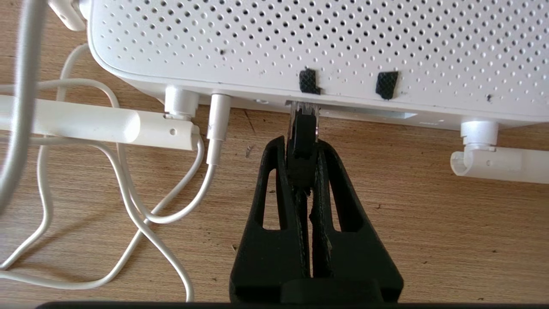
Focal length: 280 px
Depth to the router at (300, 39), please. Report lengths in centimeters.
12 cm
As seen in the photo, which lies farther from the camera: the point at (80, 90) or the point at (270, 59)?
the point at (80, 90)
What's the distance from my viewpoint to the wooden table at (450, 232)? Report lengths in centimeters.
17 cm
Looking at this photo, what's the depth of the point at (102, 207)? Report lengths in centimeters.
16 cm
